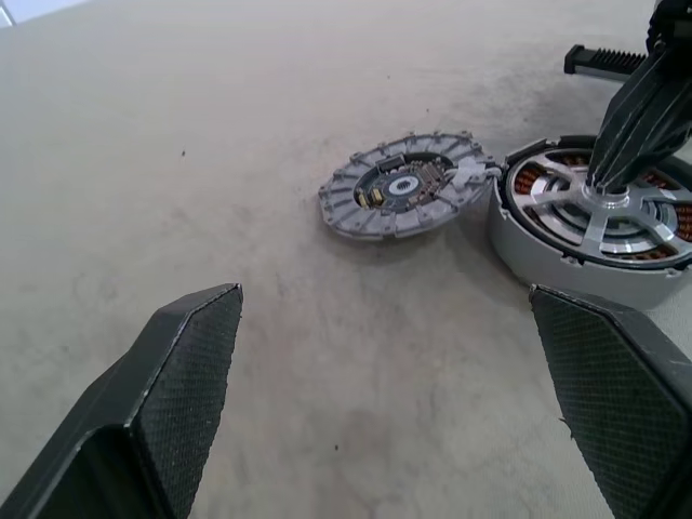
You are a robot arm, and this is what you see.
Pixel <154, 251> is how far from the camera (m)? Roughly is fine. The depth of pixel <154, 251> is 0.23 m.
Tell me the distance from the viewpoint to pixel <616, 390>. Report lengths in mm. Pixel <616, 390> appears at a camera distance of 71 mm.
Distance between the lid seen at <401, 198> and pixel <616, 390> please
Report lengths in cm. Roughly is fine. Measured in 3D, the distance from the lid seen at <401, 198> to pixel <616, 390> is 15 cm.
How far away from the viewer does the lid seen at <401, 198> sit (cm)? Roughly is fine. The camera is separated from the lid seen at <401, 198> by 21 cm.
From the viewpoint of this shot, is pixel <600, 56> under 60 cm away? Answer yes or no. Yes.
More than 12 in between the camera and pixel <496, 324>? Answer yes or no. No.
